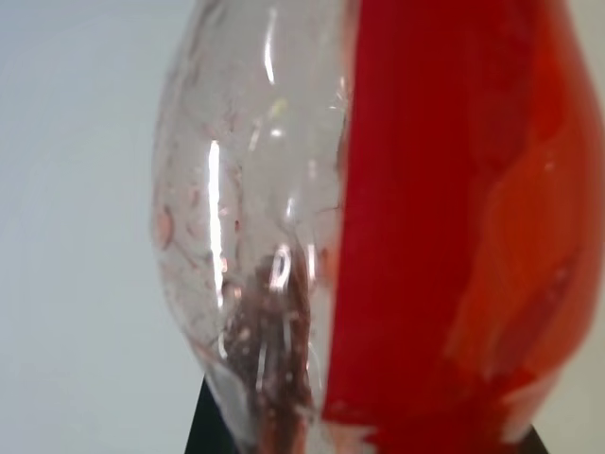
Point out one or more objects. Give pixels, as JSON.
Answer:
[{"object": "bottle", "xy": [379, 228]}]

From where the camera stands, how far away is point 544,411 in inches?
8.26

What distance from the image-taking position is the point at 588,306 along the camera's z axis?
0.225 metres
